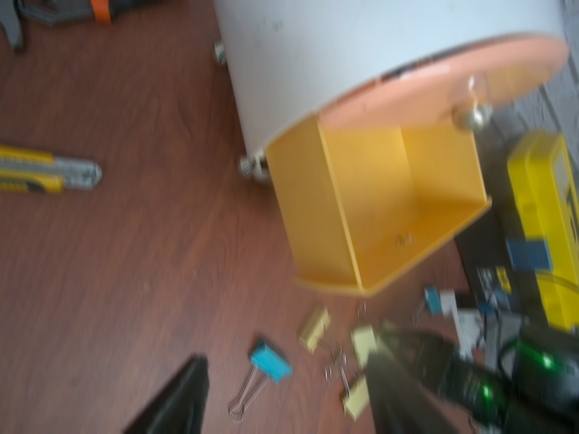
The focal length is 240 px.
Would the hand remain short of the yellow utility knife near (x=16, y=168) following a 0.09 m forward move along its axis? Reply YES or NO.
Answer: YES
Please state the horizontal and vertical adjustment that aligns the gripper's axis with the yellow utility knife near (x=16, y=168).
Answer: The in-plane displacement between the gripper axis and the yellow utility knife near (x=16, y=168) amounts to 0.208 m left and 0.039 m up.
